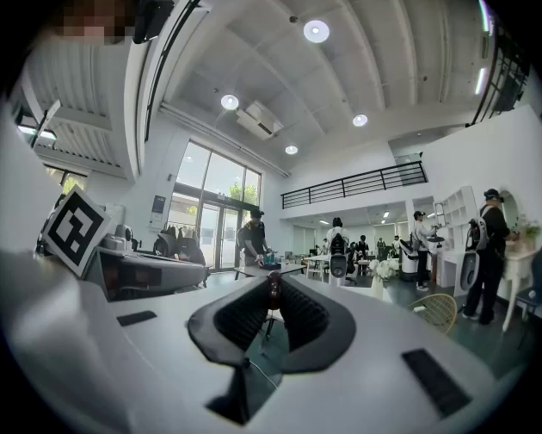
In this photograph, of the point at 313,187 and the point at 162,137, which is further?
the point at 313,187

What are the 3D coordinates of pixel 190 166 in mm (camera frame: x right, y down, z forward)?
(-2838, -1758, 3987)

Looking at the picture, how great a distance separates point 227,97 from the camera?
9.535 ft

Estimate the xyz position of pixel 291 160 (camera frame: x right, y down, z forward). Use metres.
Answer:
(1.134, -3.182, 6.911)

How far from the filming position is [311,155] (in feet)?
19.70

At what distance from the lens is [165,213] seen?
10.308ft

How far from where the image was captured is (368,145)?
4108mm

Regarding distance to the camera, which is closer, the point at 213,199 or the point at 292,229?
the point at 213,199

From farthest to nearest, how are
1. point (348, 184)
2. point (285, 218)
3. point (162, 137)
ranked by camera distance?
1. point (285, 218)
2. point (348, 184)
3. point (162, 137)

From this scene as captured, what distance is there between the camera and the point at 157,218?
295.1 cm

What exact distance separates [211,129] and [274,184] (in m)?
3.87

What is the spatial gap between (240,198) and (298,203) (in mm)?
2775

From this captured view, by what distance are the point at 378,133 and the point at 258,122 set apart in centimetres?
480.9

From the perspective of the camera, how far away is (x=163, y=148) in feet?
10.12

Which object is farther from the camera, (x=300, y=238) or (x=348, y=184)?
(x=300, y=238)

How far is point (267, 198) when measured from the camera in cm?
622.2

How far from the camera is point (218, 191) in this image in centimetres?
468.8

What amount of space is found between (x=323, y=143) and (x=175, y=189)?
6.55 m

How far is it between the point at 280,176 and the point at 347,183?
12.034 feet

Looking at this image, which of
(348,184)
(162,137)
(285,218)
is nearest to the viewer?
(162,137)

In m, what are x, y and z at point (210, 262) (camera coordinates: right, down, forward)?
(-2.099, 1.568, 4.154)

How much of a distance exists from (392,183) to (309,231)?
19.781 feet

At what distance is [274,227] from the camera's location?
635.2cm
